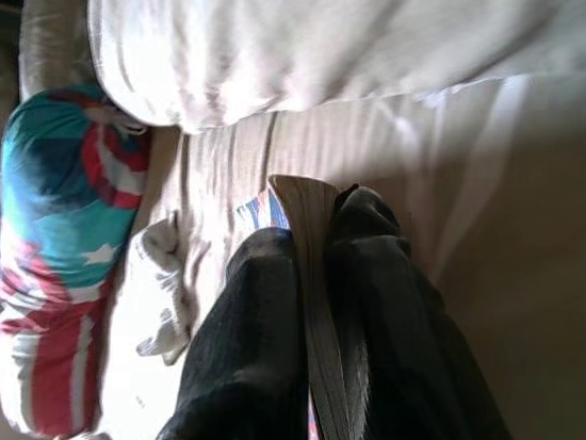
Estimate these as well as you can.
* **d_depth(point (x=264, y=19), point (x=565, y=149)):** 4.5 cm
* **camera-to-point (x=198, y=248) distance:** 50.1 cm
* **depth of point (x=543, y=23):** 9.8 cm
